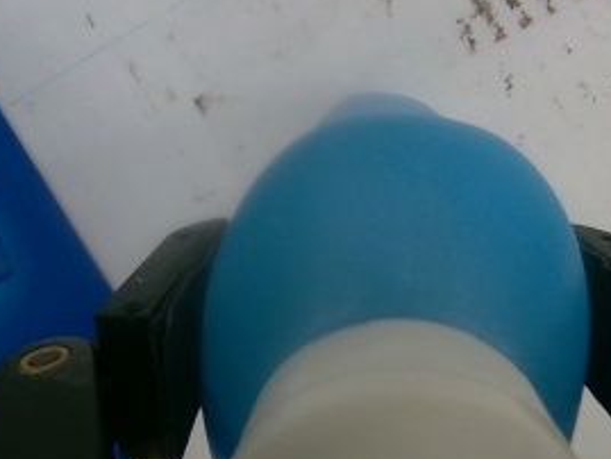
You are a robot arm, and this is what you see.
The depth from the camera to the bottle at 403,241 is 7 cm.
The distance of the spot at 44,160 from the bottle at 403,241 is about 21 cm.
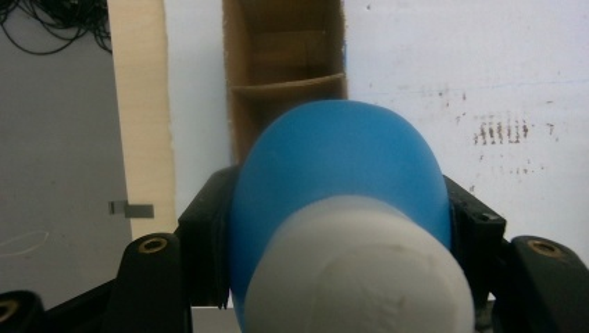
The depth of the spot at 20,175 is 115 cm.
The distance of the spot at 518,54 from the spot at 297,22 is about 29 cm.
